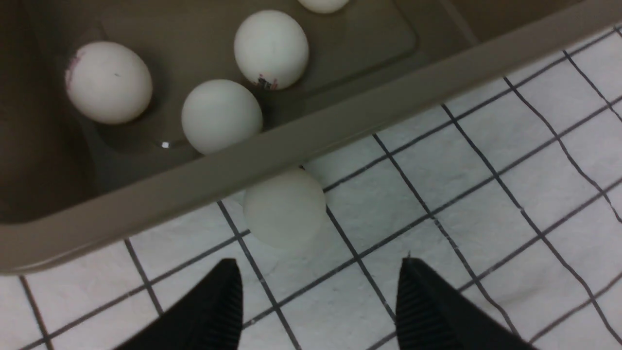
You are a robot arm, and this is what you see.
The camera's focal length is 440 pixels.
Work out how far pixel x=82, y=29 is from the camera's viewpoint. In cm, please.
About 25.2 centimetres
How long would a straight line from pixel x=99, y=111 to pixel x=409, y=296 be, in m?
About 0.175 metres
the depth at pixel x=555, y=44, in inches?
About 6.9 inches
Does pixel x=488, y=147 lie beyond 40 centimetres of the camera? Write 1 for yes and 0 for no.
0
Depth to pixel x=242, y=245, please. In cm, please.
About 22.2 centimetres
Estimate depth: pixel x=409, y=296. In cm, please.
About 10.5 centimetres
